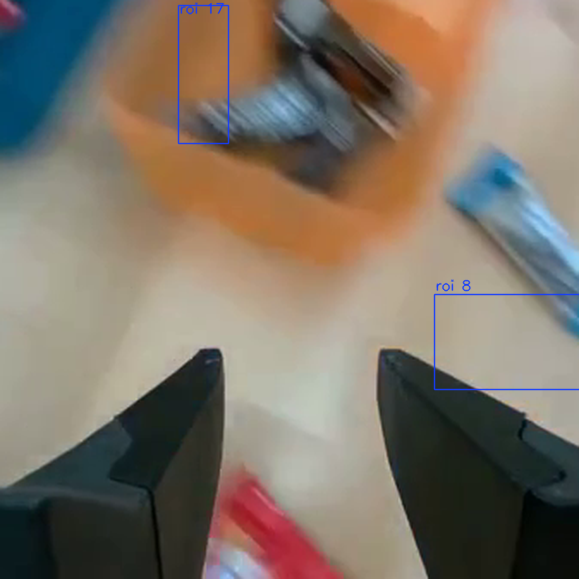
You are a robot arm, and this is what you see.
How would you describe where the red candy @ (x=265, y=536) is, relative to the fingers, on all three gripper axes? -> 0.6 cm to the left, 10.6 cm down and 6.4 cm forward
